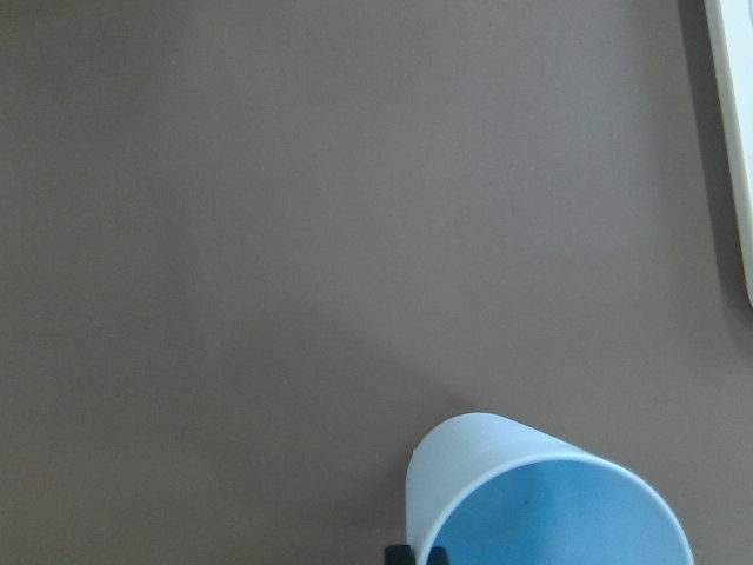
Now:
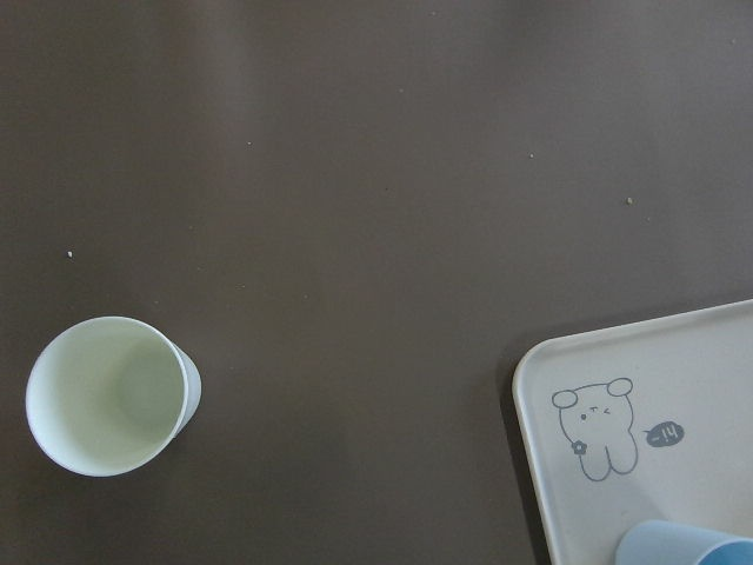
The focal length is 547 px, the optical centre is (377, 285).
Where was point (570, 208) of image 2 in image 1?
out of view
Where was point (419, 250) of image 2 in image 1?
out of view
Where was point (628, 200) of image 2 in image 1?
out of view
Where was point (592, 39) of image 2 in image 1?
out of view
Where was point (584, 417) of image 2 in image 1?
out of view
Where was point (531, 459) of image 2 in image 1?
[733, 34]
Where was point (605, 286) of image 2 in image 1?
out of view
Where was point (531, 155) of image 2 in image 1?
out of view
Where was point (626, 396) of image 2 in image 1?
out of view
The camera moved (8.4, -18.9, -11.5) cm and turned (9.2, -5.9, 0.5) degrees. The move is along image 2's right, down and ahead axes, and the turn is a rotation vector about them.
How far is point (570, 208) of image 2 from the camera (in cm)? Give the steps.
Match in image 1: out of view, so can't triangulate
Depth by eye ≈ 40.0 cm
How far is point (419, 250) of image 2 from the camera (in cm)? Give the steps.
Match in image 1: out of view, so can't triangulate
Depth by eye ≈ 38.2 cm
